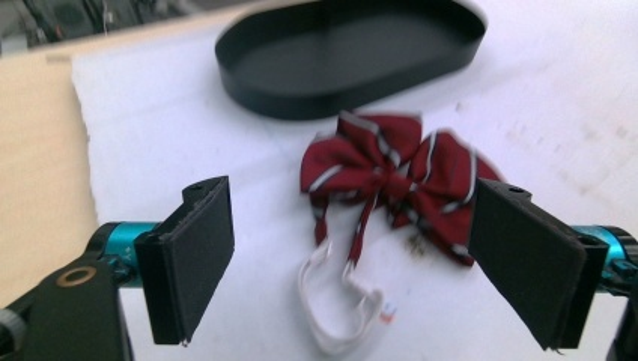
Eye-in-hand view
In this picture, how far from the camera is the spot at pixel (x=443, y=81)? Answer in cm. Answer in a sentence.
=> The distance between the camera and the spot at pixel (x=443, y=81) comes out to 33 cm.
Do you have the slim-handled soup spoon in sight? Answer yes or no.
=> No
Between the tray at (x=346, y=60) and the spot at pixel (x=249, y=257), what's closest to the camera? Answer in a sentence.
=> Between the tray at (x=346, y=60) and the spot at pixel (x=249, y=257), the one more in the foreground is the spot at pixel (x=249, y=257).
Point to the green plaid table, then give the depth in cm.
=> This photo doesn't show any green plaid table.
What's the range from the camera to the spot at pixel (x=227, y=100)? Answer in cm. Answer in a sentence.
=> The spot at pixel (x=227, y=100) sits 30 cm from the camera.
